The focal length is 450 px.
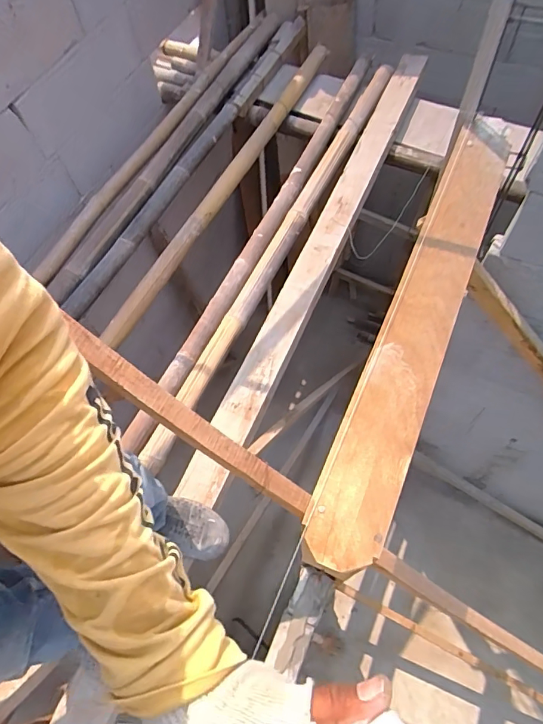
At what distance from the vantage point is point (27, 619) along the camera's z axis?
598 mm

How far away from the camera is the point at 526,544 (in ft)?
7.468

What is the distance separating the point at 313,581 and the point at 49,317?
3.109ft

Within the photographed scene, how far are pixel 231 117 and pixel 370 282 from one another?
1.490m

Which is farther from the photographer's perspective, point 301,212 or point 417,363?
point 301,212

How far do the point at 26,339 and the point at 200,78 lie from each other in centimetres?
183.3

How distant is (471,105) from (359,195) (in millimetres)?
446

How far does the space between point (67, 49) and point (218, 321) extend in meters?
0.899

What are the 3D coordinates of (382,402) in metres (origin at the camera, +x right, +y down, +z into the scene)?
(0.160, 0.058, 0.656)

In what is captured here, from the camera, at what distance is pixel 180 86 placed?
178.9cm

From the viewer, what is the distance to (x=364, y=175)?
1358mm

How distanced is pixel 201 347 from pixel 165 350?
1300mm

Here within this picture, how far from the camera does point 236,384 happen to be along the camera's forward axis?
3.831 ft

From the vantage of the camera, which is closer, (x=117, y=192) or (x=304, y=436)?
(x=117, y=192)

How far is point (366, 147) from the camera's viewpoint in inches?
54.76

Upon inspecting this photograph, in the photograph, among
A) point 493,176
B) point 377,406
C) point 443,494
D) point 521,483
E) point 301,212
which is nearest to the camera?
point 377,406

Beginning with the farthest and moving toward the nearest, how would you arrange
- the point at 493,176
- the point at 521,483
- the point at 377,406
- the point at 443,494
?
the point at 443,494
the point at 521,483
the point at 493,176
the point at 377,406

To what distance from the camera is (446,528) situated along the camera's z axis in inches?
95.51

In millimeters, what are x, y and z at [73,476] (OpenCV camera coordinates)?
(-112, 64, 255)

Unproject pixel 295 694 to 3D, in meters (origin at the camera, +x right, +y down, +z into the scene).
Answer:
(0.013, 0.187, 0.255)

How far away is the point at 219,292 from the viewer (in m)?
1.295

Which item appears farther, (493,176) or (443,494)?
(443,494)

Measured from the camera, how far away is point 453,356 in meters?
1.567
